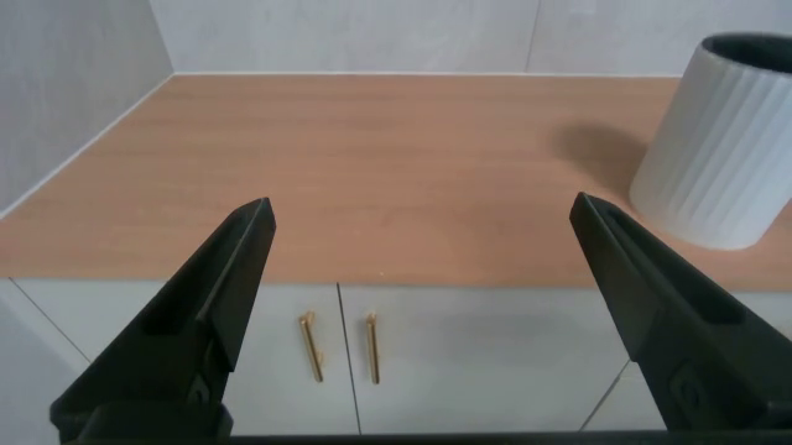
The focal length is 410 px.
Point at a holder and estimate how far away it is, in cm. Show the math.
Pixel: (725, 136)
Edge pixels: (687, 241), (785, 35)
Apparent size = √((785 − 687)² + (241 − 35)²) = 228 px
Physical size ≈ 23.9 cm
Depth = focal length × physical size / apparent size = 410 × 23.9 / 228 = 43.0 cm
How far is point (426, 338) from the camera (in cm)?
53.5
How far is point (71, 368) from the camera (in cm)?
63.0
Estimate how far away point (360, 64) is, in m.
0.890
